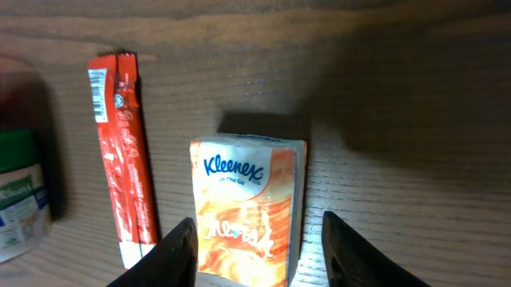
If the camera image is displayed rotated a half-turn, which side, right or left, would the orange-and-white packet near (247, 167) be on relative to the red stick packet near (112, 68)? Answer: left
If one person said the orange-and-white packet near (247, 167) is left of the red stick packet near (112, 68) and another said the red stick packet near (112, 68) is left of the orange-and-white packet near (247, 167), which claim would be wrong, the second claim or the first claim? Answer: the first claim
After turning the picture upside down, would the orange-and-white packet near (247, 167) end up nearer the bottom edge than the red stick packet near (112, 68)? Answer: no
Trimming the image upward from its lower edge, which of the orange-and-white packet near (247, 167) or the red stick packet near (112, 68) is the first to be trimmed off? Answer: the orange-and-white packet
